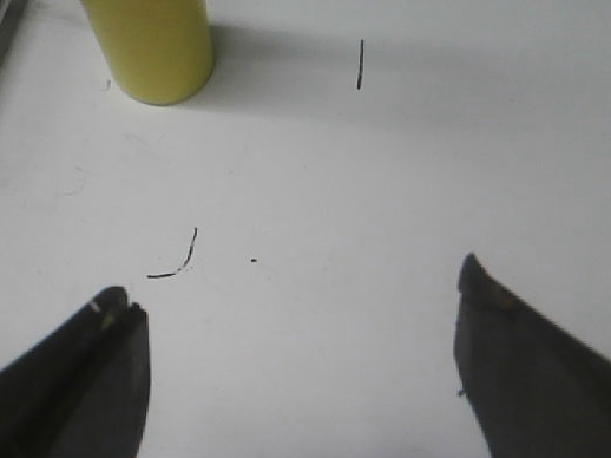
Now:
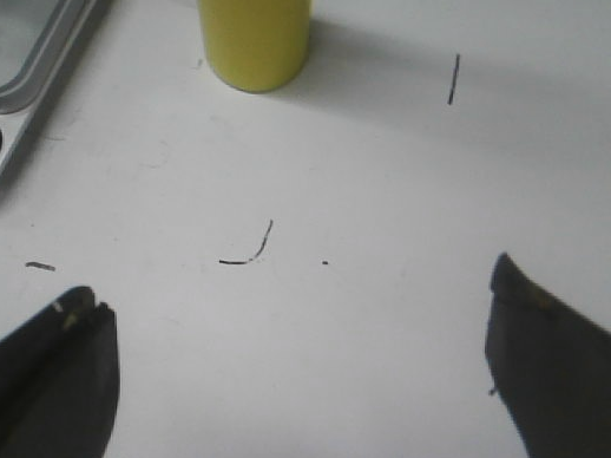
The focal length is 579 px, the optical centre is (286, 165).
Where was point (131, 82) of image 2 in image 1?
[40, 112]
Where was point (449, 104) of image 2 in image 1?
[359, 89]
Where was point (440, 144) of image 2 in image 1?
[354, 129]
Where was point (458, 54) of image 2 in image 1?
[362, 40]
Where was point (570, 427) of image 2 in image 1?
on the gripper
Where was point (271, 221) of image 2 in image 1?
[196, 228]
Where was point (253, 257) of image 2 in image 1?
[181, 267]
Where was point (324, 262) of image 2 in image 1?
[253, 260]
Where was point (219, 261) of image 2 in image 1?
[148, 276]
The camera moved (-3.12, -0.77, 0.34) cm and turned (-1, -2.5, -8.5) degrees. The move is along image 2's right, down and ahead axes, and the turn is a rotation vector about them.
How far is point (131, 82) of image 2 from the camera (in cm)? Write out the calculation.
Match in image 1: (40, 112)
Lens distortion: small
Corrected for the turn = (40, 112) rotated by (1, 2.5, 8.5) degrees = (80, 69)
Parallax in x = 80 - 131 = -51 px
Pixels from centre = 80 - 286 = -206 px
Depth = (focal length * move right - pixels from centre * move ahead) / parallax = (579 * (-3.12) - (-206) * 0.34) / (-51) = (-1806.48 - (-70.04)) / (-51) = -1736.44 / (-51) = 34.0 cm
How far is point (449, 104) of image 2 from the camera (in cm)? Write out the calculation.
Match in image 1: (359, 89)
Lens distortion: small
Corrected for the turn = (359, 89) rotated by (1, 2.5, 8.5) degrees = (396, 92)
Parallax in x = 396 - 449 = -53 px
Pixels from centre = 396 - 286 = 110 px
Depth = (focal length * move right - pixels from centre * move ahead) / parallax = (579 * (-3.12) - 110 * 0.34) / (-53) = (-1806.48 - 37.4) / (-53) = -1843.88 / (-53) = 34.8 cm
